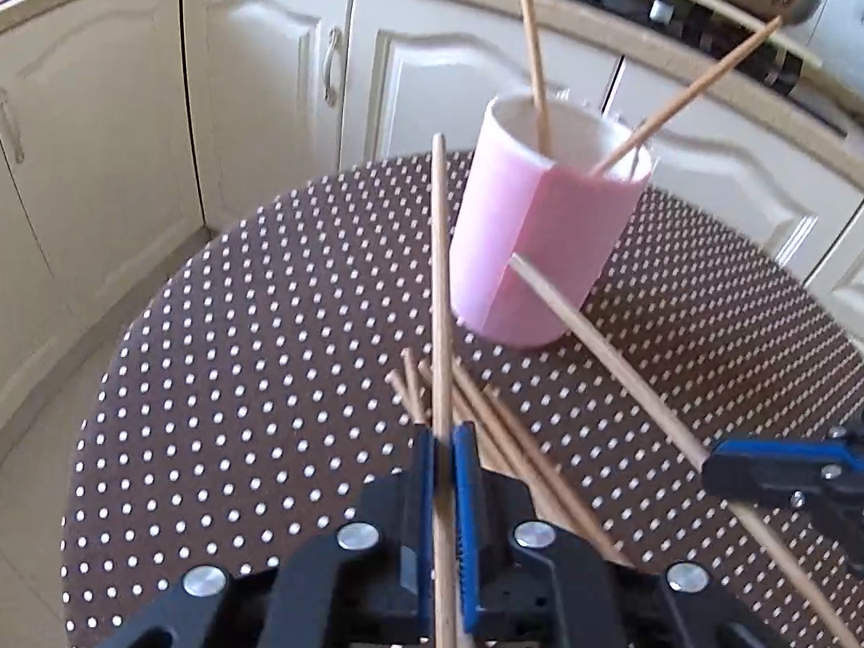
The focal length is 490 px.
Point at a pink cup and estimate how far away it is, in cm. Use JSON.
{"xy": [546, 210], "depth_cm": 20.1}
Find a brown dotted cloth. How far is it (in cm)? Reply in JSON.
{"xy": [240, 423], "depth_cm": 20.7}
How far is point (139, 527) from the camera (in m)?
0.165
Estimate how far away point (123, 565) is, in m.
0.152
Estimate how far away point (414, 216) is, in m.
0.322
